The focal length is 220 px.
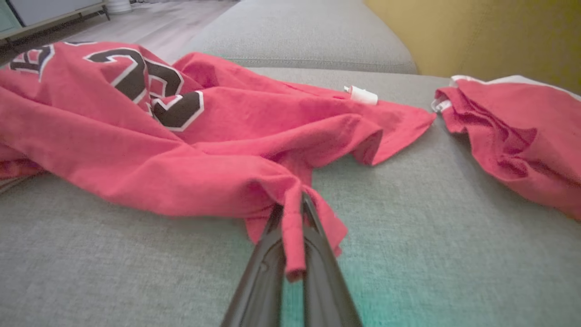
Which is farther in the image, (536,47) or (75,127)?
(536,47)

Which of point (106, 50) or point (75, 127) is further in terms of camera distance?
point (106, 50)

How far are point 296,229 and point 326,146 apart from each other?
8.2 cm

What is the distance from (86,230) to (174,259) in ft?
0.19

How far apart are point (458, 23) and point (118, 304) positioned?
1.983 feet

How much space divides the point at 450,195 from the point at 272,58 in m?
0.43

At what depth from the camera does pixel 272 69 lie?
1.032 feet

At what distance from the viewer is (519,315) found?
0.10 meters

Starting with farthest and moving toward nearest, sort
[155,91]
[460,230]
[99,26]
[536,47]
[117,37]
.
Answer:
[99,26] → [117,37] → [536,47] → [155,91] → [460,230]

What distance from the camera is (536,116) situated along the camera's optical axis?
0.16 meters

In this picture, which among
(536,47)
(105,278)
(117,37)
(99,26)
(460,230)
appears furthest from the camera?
(99,26)

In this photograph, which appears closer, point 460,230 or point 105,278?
point 105,278

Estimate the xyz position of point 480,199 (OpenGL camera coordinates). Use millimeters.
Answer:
(130, -12, -150)

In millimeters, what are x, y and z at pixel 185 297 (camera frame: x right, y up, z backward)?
(-51, -56, -106)

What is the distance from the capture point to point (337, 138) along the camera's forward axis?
141 millimetres

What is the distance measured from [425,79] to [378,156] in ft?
0.76

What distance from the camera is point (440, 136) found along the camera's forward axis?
0.645ft

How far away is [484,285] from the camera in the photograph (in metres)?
0.11

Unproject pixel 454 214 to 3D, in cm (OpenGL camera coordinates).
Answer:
(10.5, -2.1, -14.1)

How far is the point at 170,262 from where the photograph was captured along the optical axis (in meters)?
0.12

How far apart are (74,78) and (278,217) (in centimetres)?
15.3

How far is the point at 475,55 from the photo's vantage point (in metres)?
0.40

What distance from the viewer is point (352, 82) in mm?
280
